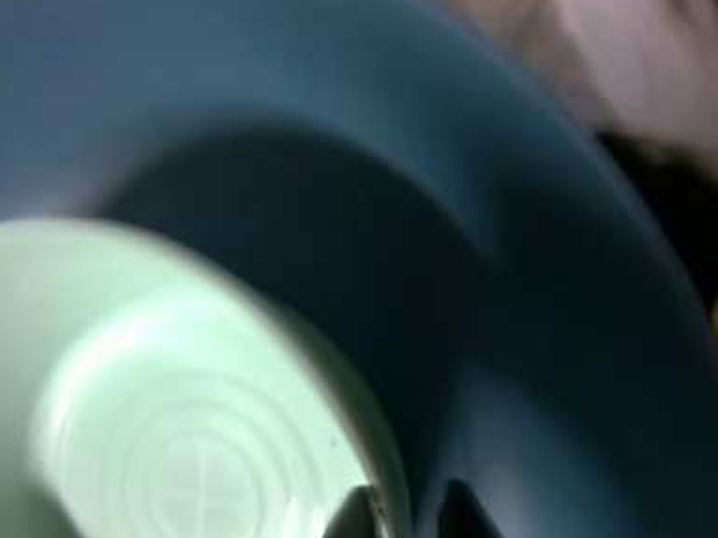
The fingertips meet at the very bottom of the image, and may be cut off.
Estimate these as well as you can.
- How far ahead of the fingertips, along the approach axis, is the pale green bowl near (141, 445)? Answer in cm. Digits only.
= 4.3
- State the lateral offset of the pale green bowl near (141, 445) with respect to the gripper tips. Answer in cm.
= 6.0 left
